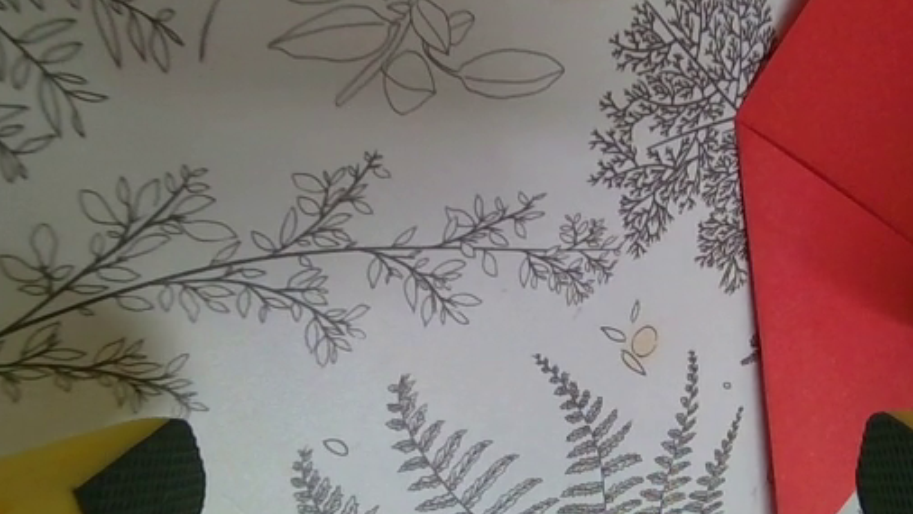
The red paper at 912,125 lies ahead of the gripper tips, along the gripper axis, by 8.4 cm.
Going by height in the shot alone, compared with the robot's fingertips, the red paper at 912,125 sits higher.
